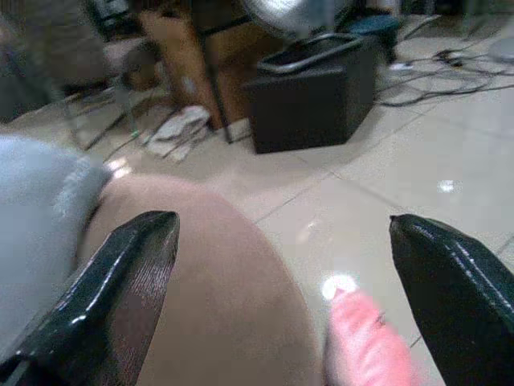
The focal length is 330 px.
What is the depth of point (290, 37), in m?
1.09
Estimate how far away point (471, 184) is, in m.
0.95
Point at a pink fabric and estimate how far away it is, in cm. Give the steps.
Location: (366, 355)
Edge pixels: (328, 337), (401, 337)
Apparent span = 401 - 328 = 73 px
True span ≈ 8.4 cm
Depth = focal length * true span / apparent span = 330 * 8.4 / 73 = 38.0 cm
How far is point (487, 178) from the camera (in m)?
0.96
